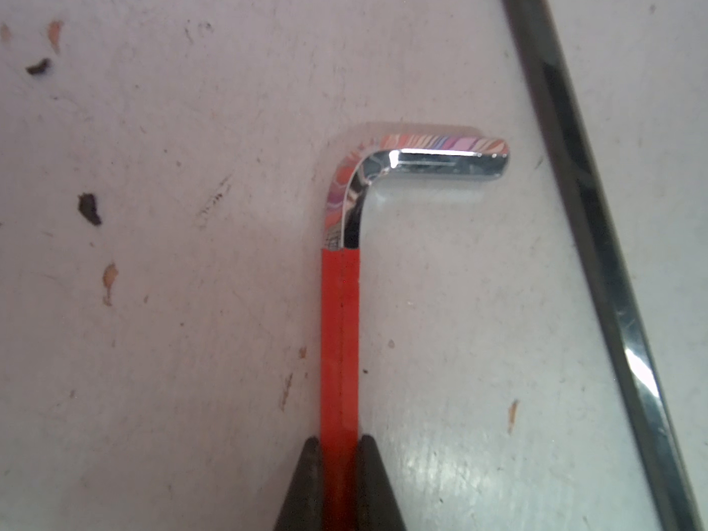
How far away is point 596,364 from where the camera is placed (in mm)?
110

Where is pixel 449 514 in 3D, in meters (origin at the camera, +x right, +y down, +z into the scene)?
(0.028, 0.070, 0.103)

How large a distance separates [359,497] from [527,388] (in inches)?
2.41

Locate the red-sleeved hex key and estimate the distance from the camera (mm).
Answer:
(340, 337), 93 mm

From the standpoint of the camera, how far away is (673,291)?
113 mm

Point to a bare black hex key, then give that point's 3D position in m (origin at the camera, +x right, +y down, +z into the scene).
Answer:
(600, 264), at (0.072, 0.000, 0.104)

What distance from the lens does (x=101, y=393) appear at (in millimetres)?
89

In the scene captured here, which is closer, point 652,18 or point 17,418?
point 17,418

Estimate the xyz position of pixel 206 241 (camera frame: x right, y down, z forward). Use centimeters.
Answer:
(-4.1, -0.6, 9.2)

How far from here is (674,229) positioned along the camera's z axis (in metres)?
0.11

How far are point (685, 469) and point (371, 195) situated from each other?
12.4 cm

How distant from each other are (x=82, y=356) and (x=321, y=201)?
0.08 metres

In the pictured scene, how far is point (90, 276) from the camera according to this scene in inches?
3.46

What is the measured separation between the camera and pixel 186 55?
0.09 metres

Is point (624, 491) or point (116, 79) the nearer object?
point (116, 79)

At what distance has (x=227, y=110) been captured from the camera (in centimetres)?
9.3

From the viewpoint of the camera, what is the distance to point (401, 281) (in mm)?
100
